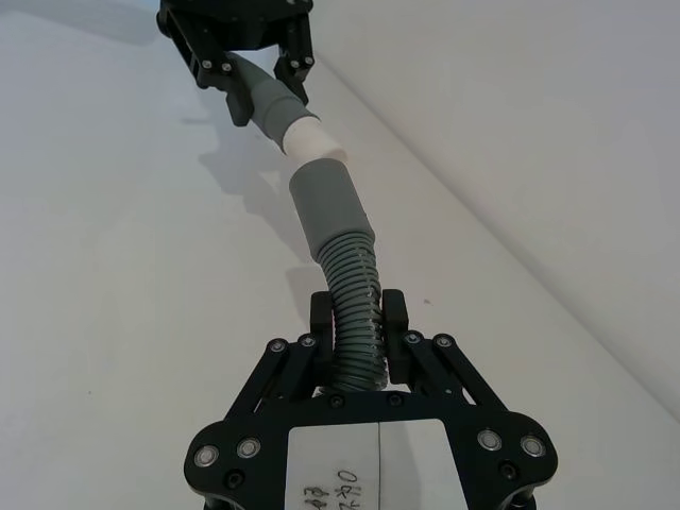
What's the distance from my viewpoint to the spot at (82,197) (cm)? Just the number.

33.4

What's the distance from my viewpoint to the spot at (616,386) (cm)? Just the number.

35.5

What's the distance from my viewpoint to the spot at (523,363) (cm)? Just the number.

34.1

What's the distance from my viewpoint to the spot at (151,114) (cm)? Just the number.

44.0

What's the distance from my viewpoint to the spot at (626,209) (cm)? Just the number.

39.3

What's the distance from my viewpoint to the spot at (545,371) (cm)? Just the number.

34.3

